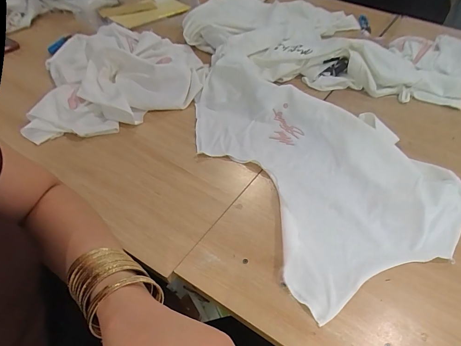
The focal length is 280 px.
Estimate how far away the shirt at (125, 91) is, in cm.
66.8
